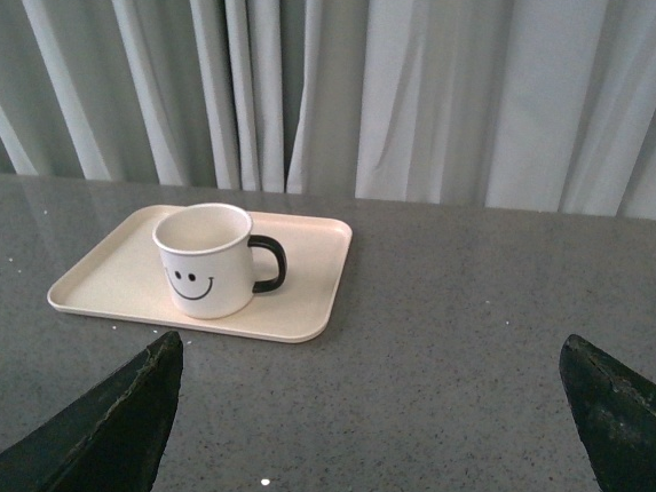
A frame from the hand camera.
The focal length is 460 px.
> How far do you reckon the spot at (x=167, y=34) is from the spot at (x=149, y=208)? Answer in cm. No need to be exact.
25 cm
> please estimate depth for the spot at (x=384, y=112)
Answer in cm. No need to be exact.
60 cm
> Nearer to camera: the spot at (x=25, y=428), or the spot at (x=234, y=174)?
the spot at (x=25, y=428)
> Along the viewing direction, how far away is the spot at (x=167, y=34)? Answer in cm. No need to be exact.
64 cm
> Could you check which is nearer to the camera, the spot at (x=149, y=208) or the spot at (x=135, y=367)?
the spot at (x=135, y=367)
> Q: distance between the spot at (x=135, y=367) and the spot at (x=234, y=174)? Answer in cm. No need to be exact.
65 cm
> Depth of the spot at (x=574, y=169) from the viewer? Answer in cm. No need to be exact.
61 cm
